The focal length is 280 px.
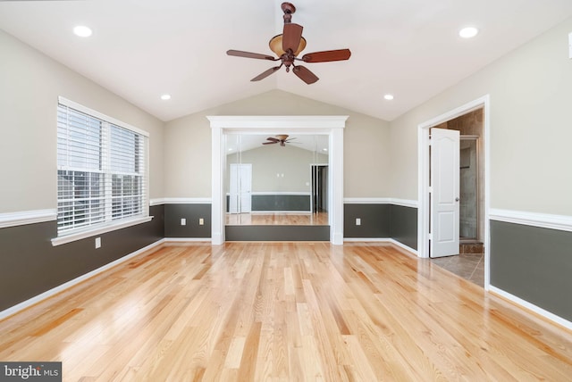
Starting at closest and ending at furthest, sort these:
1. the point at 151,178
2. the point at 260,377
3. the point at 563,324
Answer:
the point at 260,377 < the point at 563,324 < the point at 151,178

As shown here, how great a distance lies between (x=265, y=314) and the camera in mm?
2400

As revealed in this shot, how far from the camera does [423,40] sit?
2842 mm

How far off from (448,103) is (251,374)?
12.6ft

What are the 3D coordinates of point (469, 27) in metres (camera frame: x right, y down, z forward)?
(1.63, -1.46, 2.48)

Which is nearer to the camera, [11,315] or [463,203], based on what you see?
[11,315]

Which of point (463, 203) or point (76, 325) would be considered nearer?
point (76, 325)

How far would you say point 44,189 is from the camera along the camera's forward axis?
273 centimetres

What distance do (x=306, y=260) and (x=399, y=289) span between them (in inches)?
60.3

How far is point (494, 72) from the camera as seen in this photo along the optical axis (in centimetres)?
290

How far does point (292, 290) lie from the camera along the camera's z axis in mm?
2971

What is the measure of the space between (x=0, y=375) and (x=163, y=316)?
964 millimetres

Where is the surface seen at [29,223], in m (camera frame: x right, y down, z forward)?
(-2.34, 0.30, 2.55)

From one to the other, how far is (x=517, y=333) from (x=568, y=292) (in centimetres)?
55

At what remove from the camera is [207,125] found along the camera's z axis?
18.0 ft

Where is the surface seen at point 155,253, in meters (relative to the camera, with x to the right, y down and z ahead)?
(-2.19, 1.04, 4.68)

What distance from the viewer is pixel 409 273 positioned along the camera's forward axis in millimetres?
3619

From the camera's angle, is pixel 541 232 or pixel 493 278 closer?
pixel 541 232

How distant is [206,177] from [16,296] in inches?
133

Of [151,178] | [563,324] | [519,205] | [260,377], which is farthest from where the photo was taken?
[151,178]

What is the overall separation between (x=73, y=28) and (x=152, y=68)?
40.9 inches

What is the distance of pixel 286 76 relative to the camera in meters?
4.71

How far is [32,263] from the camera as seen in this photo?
259 centimetres
